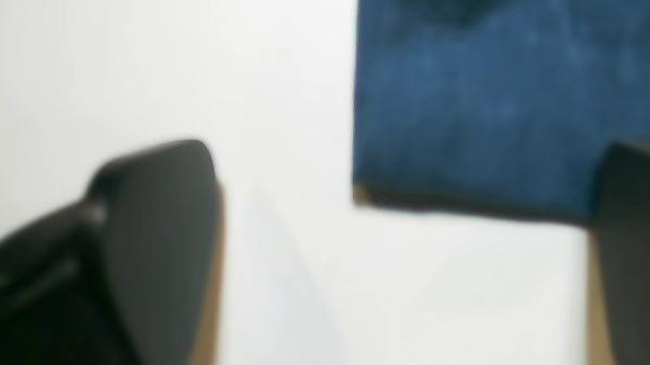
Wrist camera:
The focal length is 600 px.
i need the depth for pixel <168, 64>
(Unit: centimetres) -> 13.6 centimetres
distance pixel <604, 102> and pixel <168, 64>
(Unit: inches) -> 3.6 inches
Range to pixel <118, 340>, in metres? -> 0.083 metres
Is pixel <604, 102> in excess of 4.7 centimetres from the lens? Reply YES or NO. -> YES
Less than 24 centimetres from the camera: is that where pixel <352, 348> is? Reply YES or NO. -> YES
